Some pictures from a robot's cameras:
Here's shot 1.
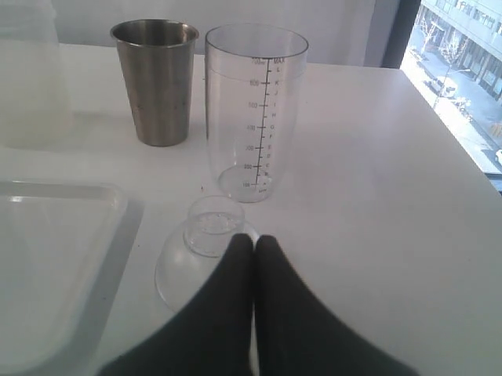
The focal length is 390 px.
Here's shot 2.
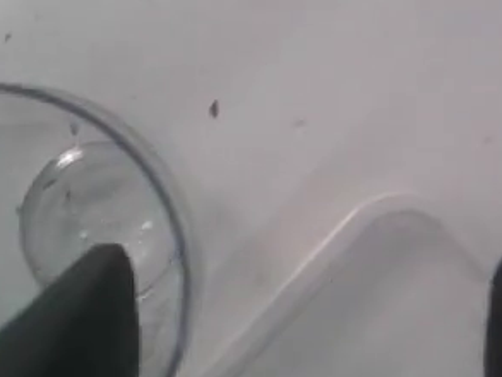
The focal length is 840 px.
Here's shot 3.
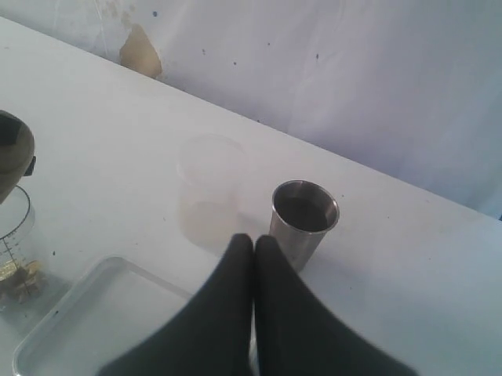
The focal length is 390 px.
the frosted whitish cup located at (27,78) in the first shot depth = 16.2 inches
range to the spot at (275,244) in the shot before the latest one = 12.4 inches
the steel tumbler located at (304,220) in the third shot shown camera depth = 21.4 inches
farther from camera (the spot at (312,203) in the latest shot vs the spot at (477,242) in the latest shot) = The spot at (477,242) in the latest shot
